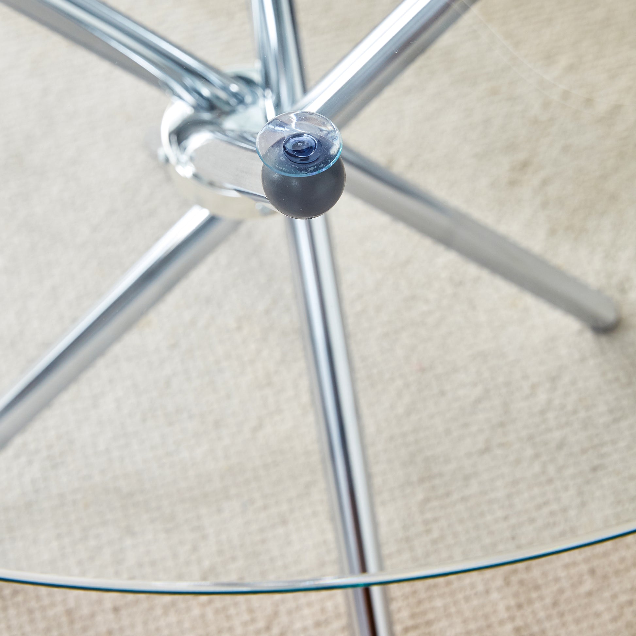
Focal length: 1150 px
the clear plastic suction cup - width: 2.0 inches.
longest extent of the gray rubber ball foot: 1.9 inches.
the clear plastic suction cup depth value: 26.8 inches.
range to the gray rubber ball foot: 26.8 inches.
